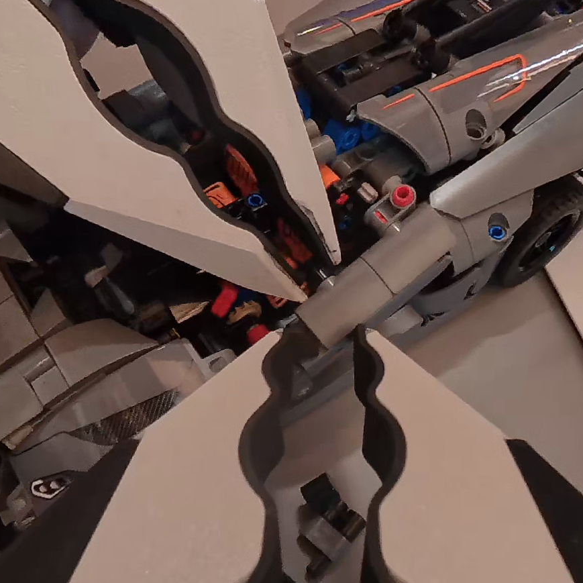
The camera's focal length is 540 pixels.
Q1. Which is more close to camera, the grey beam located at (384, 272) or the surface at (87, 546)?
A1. The surface at (87, 546) sits closer.

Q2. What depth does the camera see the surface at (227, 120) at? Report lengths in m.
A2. That's 0.14 m.

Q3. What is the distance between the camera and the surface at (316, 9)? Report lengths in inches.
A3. The depth is 8 in.

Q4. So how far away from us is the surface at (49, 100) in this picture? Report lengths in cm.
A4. It's 12 cm away.

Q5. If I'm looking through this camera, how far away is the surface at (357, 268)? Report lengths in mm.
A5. 151 mm from the camera.

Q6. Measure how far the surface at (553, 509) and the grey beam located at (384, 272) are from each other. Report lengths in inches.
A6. Around 3 in.

